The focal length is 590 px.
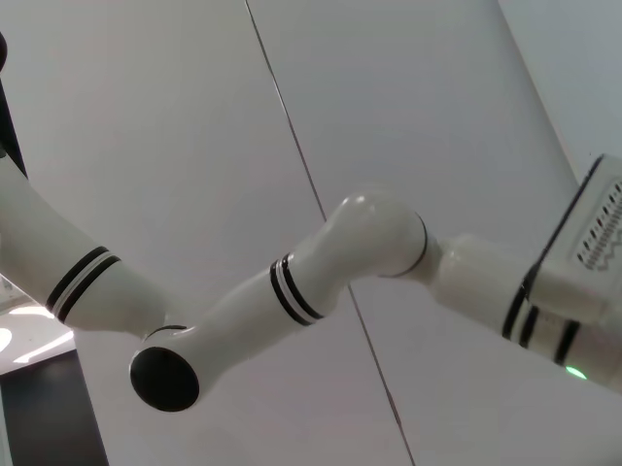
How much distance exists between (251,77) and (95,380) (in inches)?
20.70

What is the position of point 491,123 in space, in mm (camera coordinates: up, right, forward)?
(186, 292, 994)

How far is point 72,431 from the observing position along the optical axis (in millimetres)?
2407

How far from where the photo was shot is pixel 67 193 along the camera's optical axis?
901 millimetres

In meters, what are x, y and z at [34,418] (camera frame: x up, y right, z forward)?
(-0.750, -1.148, 2.409)

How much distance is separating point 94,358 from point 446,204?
587 millimetres

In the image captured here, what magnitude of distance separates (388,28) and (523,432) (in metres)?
0.69

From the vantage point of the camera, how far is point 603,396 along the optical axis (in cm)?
91.0

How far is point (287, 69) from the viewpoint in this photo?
3.218 feet

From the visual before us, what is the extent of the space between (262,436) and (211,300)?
212 mm

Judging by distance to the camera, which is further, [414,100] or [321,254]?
[414,100]

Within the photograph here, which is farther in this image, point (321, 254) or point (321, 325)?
point (321, 325)

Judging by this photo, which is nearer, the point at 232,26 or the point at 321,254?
the point at 321,254

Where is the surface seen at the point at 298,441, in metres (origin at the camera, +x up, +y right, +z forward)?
(-0.302, -0.027, 0.861)

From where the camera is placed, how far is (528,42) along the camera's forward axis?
39.32 inches

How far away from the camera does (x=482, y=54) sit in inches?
39.99

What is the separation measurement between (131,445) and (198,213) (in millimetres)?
348

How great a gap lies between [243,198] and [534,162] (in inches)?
19.08

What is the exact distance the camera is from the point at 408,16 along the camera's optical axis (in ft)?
3.33

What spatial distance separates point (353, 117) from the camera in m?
0.98

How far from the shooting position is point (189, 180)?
0.93 m
